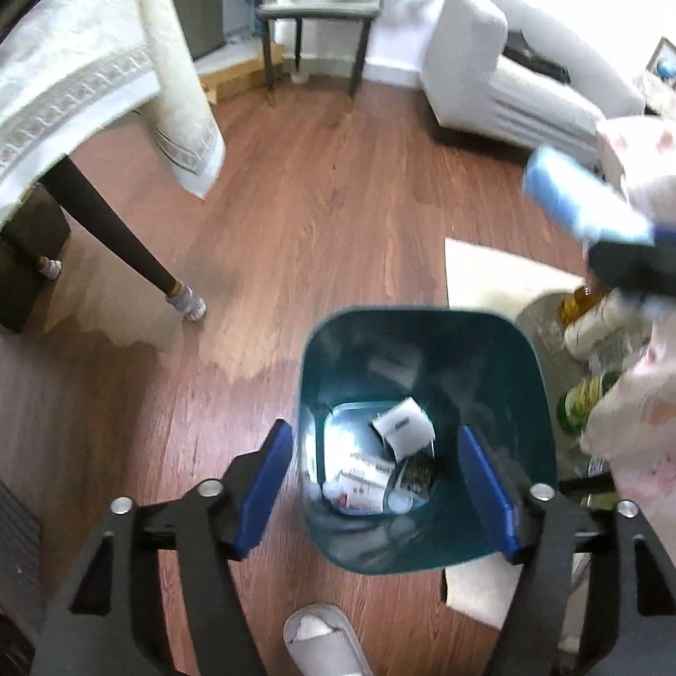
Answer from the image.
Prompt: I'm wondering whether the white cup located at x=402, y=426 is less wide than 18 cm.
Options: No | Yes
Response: Yes

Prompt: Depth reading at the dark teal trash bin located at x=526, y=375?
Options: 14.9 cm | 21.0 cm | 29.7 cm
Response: 29.7 cm

